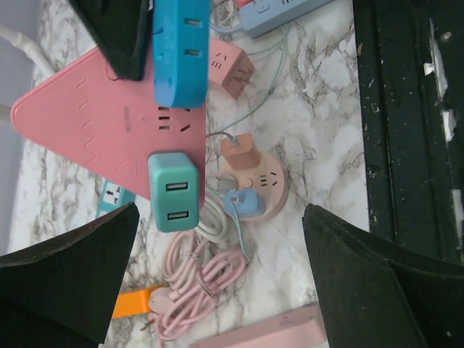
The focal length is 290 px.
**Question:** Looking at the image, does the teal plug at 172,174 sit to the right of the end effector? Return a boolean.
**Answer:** False

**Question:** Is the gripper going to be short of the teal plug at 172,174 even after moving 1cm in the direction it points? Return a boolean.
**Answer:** True

